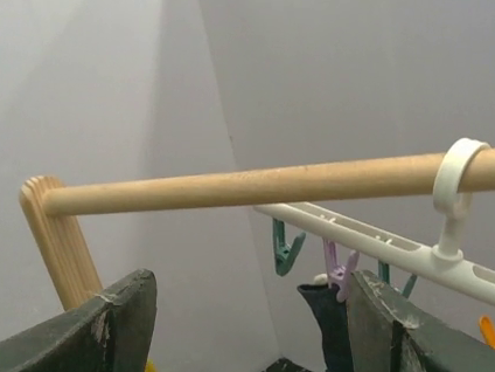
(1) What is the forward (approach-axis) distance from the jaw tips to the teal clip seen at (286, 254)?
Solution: 200 millimetres
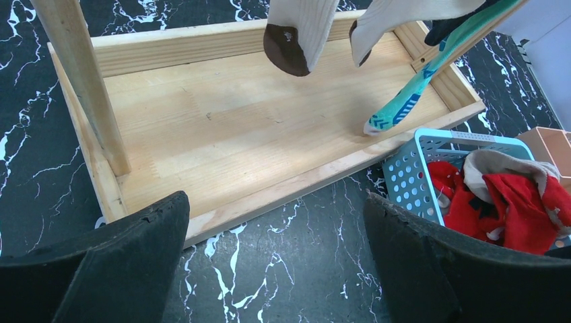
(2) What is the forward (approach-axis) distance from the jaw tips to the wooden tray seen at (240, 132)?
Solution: 183 millimetres
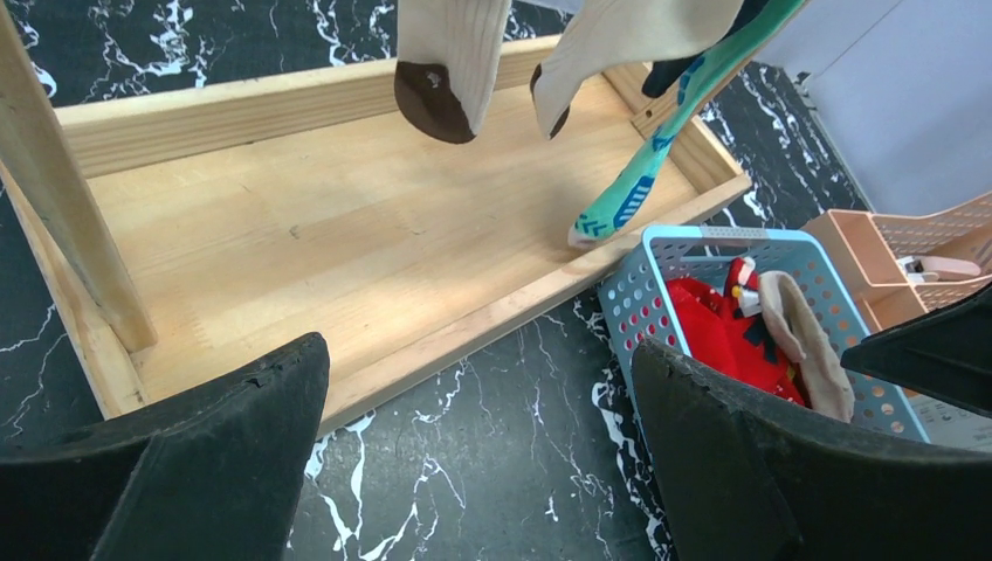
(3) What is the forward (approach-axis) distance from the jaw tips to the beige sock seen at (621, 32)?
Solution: 178 millimetres
